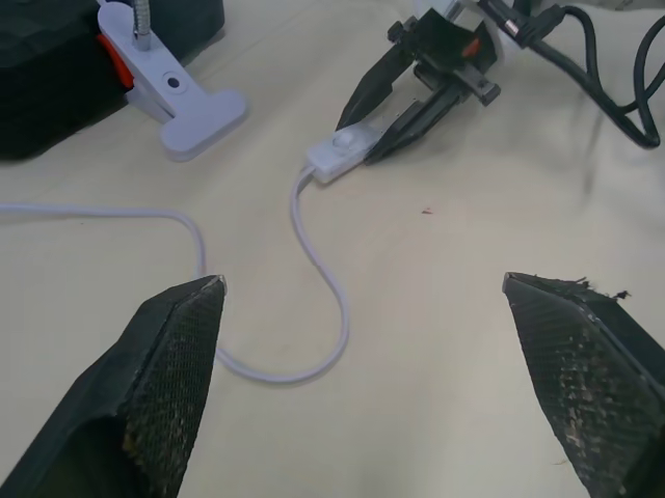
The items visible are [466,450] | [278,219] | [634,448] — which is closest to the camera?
[634,448]

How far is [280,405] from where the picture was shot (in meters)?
0.183

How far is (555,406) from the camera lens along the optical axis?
79mm

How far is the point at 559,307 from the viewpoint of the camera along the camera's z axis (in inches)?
3.01

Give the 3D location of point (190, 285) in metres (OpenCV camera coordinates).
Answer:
(-0.030, 0.007, 0.086)

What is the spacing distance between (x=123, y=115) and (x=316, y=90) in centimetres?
14.5

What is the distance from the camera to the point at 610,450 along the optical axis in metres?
0.064

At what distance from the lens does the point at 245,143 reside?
0.919ft

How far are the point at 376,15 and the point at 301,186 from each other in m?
0.234

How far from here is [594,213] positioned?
25.5 cm

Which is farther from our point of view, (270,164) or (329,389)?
(270,164)

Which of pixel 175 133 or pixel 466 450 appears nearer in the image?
pixel 466 450

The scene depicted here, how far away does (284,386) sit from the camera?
18.8cm

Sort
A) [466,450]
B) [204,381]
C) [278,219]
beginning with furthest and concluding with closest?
[278,219] → [466,450] → [204,381]

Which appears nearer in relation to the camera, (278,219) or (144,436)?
(144,436)

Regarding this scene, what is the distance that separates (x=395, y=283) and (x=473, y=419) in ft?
0.249

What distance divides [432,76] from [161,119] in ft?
0.636

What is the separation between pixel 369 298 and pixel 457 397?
64 millimetres

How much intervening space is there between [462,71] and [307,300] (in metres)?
0.171

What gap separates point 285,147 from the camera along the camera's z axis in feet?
0.910

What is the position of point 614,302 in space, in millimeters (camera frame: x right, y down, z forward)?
(50, 9, 72)

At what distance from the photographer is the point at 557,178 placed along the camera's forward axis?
0.886 feet

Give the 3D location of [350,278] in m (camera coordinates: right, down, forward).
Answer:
(0.010, 0.015, 0.222)
